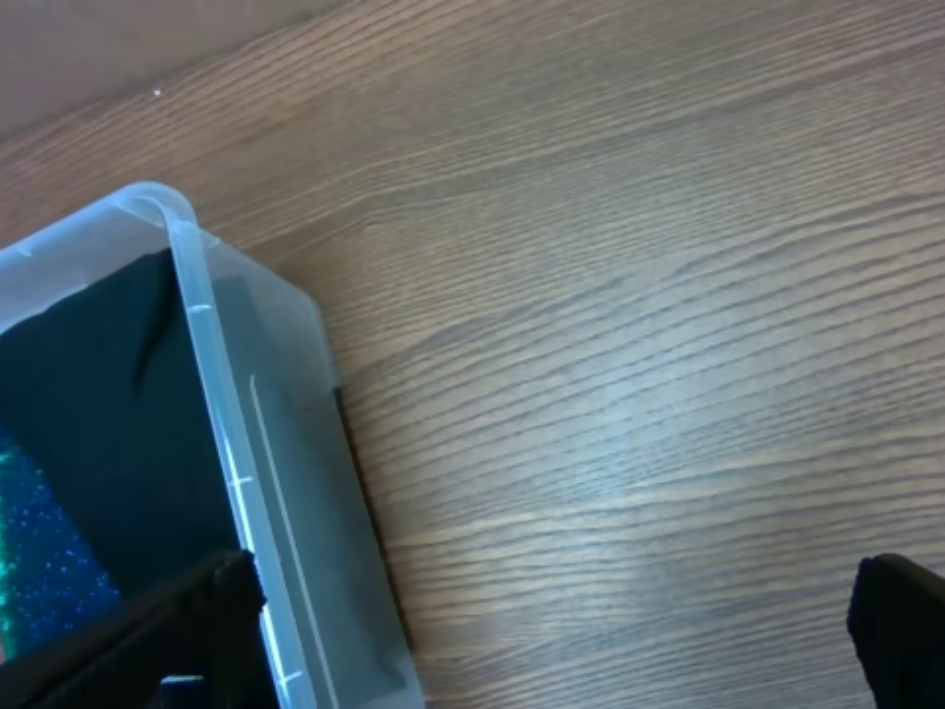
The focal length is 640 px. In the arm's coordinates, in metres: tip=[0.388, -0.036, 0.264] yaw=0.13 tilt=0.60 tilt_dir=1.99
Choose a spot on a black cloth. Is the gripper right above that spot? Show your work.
Black cloth: pixel (101, 412)
Spot straight below the gripper: (650, 484)
Gap right in the image ≈ -0.280 m
Gap up in the image ≈ 0.035 m
Image right, in the arm's axes = (cos(yaw), sin(yaw)) = (cos(0.13), sin(0.13)) = (0.992, 0.130)
Image up, in the arm's axes = (-sin(yaw), cos(yaw)) = (-0.130, 0.992)
Move = gap right * image right + gap up * image up = -0.280 * (0.992, 0.130) + 0.035 * (-0.130, 0.992) = (-0.282, -0.002) m
Target = tip + move = (0.388, -0.036) + (-0.282, -0.002) = (0.106, -0.038) m
Distance to move = sqrt((-0.282)^2 + (-0.002)^2) = 0.282 m
Lined up (within 0.02 m)? 0.282 >= 0.02, so no
